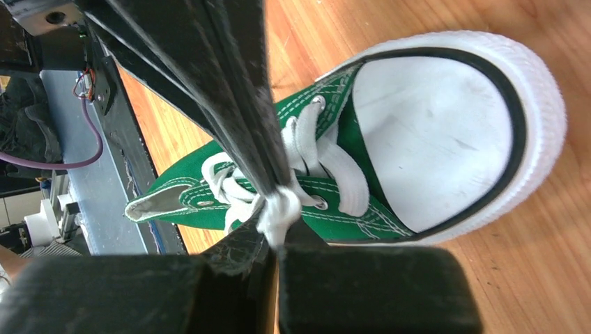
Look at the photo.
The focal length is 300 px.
the spot at (270, 28) distance from lens:
8in
the spot at (295, 149) distance from lens:
5in
the spot at (549, 129) distance from lens:
3in
